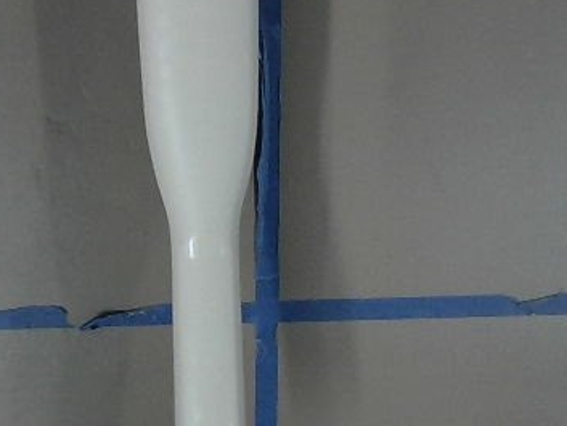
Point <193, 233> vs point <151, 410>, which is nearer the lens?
That's point <193, 233>.
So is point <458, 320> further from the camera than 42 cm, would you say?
No.
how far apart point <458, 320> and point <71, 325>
~16.5 cm
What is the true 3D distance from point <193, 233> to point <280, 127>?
Roughly 6.8 cm.
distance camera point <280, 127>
Close to 29.7 cm.
